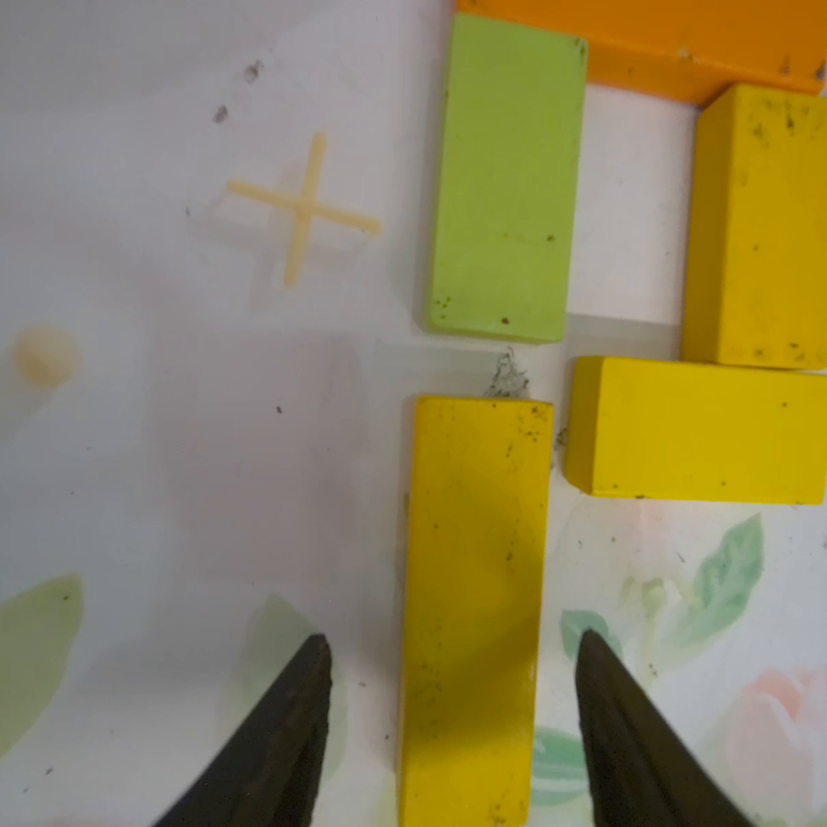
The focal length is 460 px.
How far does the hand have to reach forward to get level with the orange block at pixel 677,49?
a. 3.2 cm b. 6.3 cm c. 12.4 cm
b
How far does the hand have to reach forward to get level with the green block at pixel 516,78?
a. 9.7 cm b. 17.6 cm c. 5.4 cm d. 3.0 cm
c
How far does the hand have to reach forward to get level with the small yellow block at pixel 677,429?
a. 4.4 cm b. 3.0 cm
b
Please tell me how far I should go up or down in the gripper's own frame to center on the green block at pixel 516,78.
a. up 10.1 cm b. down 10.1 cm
a
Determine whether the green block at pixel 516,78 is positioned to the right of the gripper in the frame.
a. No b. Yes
b
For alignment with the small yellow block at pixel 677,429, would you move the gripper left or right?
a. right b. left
a
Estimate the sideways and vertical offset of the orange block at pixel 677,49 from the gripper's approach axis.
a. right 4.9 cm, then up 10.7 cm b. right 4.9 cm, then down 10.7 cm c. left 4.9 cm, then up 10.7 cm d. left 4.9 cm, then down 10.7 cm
a
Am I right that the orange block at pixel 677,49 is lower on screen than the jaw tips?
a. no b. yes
a
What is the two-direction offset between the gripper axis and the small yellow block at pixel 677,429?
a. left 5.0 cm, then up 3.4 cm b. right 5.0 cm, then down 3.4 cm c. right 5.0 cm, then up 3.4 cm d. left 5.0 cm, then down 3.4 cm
c
